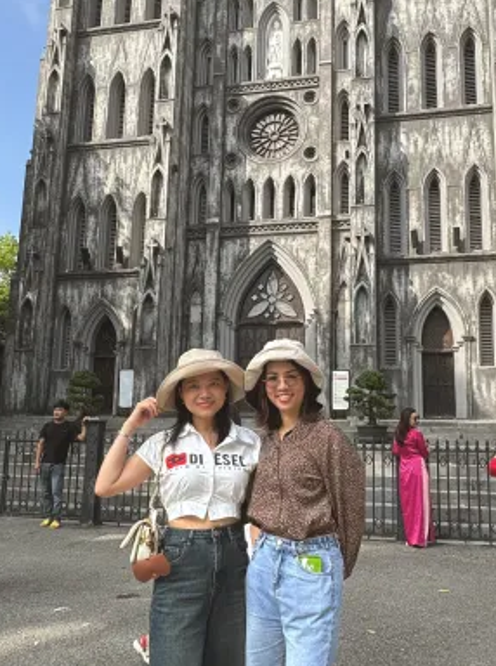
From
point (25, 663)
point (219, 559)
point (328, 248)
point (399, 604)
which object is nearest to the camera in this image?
point (219, 559)

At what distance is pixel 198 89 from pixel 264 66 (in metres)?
2.56

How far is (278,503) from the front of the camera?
2155 millimetres

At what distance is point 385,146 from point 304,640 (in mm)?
21878

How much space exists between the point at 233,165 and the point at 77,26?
333 inches

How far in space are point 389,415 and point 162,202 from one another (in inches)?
411

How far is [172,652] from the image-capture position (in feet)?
6.66

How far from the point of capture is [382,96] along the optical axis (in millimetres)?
22632

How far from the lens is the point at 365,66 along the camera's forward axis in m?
22.0

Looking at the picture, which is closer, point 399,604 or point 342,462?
point 342,462

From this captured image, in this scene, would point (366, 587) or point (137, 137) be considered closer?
point (366, 587)

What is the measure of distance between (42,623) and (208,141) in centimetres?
2107

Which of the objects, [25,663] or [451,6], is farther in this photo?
[451,6]

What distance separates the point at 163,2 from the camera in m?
24.1

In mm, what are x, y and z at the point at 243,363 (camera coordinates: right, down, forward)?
(-140, 1041, 22634)

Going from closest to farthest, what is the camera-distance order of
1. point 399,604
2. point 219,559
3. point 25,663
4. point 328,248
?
point 219,559 → point 25,663 → point 399,604 → point 328,248

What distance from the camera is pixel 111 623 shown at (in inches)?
196

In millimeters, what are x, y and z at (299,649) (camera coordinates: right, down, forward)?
(156, 964, 2004)

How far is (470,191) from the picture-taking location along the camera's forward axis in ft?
70.2

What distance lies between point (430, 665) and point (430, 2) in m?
23.6

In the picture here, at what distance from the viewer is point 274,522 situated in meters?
2.13

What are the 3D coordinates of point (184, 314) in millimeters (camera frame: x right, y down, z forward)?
(-2189, -630, 23017)

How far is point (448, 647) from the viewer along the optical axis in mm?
4494
